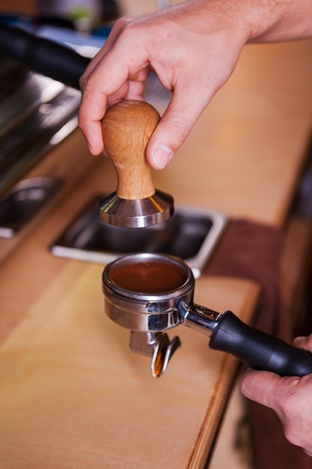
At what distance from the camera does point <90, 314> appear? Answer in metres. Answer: Roughly 0.925 metres
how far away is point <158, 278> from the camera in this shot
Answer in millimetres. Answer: Roughly 755 millimetres
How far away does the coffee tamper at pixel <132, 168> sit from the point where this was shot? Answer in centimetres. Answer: Roughly 72.1 centimetres
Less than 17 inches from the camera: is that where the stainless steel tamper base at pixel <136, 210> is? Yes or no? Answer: No
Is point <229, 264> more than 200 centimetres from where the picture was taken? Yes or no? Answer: No
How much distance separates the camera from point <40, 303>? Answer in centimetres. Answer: Roughly 94.4 centimetres
